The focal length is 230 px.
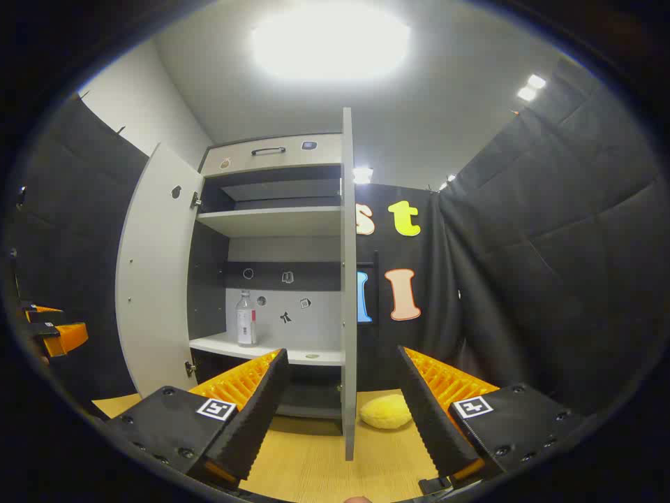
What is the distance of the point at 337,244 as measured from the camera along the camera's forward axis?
92.6cm

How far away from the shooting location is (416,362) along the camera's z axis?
116 mm

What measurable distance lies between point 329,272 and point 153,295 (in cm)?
65.1

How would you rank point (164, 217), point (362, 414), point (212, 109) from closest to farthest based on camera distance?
point (164, 217), point (362, 414), point (212, 109)

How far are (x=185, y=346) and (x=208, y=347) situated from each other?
7.5 centimetres

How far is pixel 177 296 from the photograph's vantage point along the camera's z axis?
531 millimetres

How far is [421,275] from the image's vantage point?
114.4cm

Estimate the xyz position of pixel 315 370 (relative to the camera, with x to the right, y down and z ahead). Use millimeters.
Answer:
(-77, 521, 748)

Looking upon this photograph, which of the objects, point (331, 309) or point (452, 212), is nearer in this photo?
point (331, 309)

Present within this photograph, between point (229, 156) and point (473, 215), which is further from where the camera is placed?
point (473, 215)

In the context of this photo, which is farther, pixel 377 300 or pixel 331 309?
pixel 377 300

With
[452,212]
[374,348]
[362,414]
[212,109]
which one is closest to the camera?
[362,414]

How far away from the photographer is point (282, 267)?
89.5 cm

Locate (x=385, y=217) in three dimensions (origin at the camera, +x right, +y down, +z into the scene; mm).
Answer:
(290, -222, 1242)

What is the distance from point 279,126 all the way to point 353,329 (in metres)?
2.751

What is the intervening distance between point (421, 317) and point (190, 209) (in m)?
1.183

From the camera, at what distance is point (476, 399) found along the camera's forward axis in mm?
59

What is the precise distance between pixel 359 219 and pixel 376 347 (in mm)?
772

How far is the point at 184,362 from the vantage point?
1.564ft

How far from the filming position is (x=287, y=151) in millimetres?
704

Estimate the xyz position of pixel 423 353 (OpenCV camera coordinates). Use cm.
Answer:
(46.8, 61.2, 100.5)

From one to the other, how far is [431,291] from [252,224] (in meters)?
0.959

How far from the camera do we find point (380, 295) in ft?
3.556
